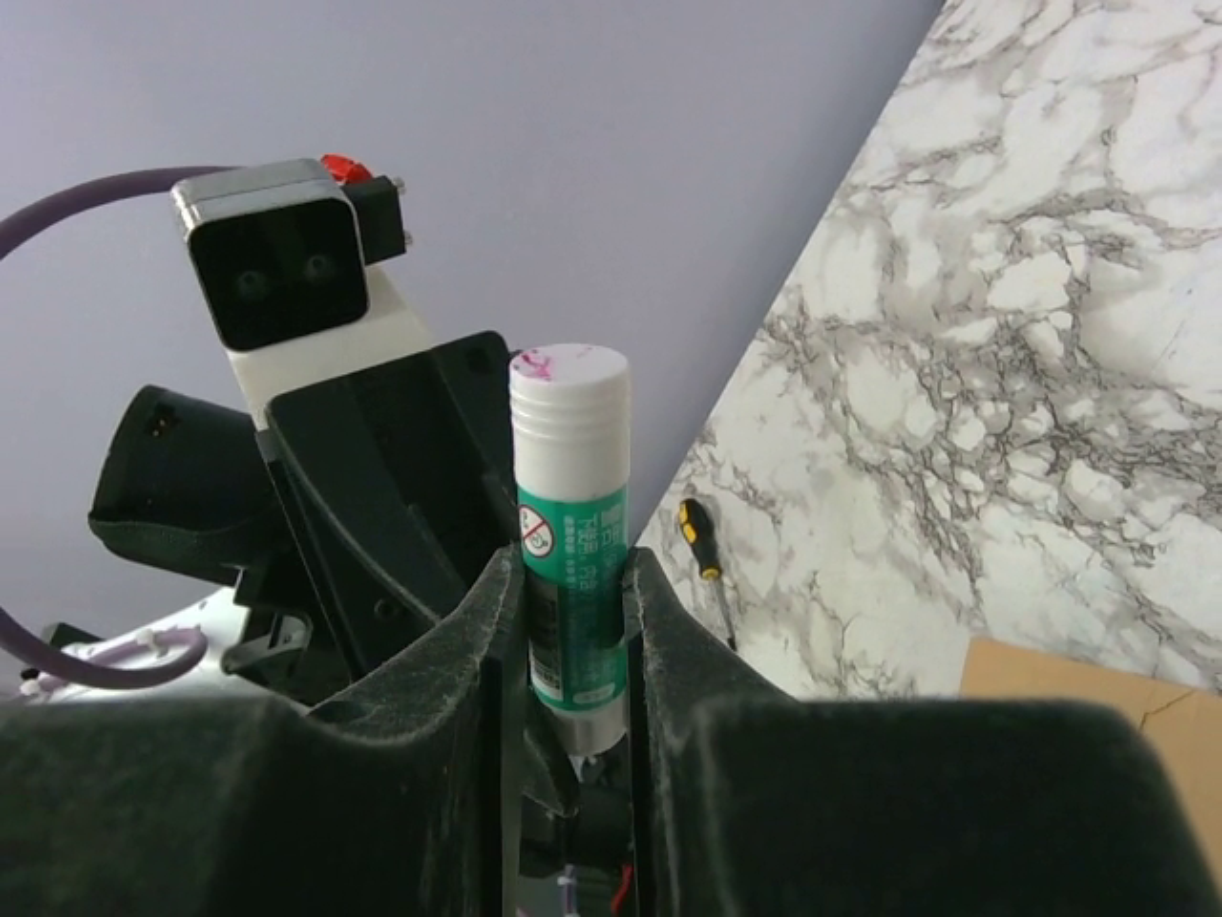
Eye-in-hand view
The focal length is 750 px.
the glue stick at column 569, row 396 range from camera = 12 centimeters
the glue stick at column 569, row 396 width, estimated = 2 centimeters
